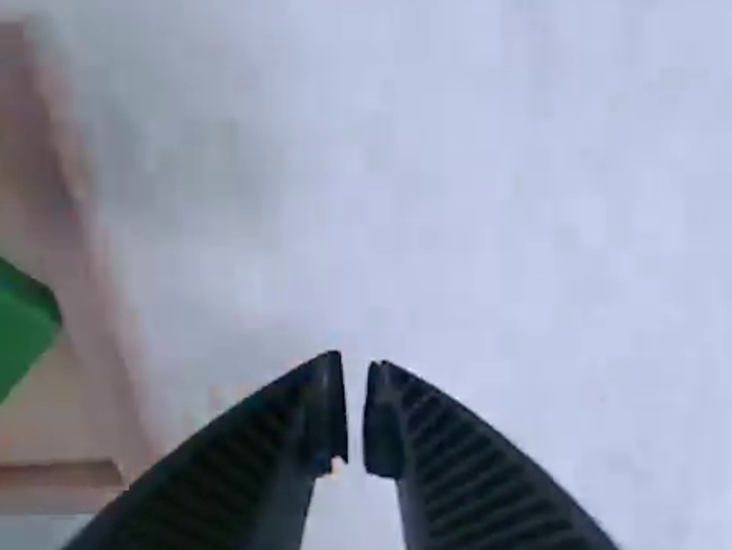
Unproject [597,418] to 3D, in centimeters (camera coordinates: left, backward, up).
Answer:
(-5.3, -17.1, -3.3)

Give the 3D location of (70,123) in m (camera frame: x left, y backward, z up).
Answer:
(0.053, -0.137, 0.027)

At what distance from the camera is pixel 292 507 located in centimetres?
10.7

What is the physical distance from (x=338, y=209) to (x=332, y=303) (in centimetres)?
2.3

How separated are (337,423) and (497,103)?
0.063m

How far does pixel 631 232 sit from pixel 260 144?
74 mm

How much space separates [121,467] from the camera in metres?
0.177

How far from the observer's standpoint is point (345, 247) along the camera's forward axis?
0.495 ft

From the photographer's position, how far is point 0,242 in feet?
0.493

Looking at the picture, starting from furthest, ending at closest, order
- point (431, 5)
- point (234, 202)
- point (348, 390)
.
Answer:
point (348, 390), point (234, 202), point (431, 5)

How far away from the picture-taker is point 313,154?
0.140 meters

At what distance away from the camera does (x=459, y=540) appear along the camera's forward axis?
3.50 inches

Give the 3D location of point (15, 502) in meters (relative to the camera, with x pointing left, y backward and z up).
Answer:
(0.085, -0.185, -0.056)

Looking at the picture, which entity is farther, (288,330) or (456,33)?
(288,330)

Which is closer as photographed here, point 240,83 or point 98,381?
point 240,83

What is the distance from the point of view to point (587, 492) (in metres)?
0.184

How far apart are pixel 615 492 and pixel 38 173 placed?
0.148 meters

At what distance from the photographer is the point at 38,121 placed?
5.12 inches

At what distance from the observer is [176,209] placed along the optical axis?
14.8 cm

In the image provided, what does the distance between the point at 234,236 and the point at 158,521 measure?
0.231 feet

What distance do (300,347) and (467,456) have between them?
68 mm

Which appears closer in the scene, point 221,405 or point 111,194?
point 111,194

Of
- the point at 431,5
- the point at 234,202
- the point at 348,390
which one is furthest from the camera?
the point at 348,390
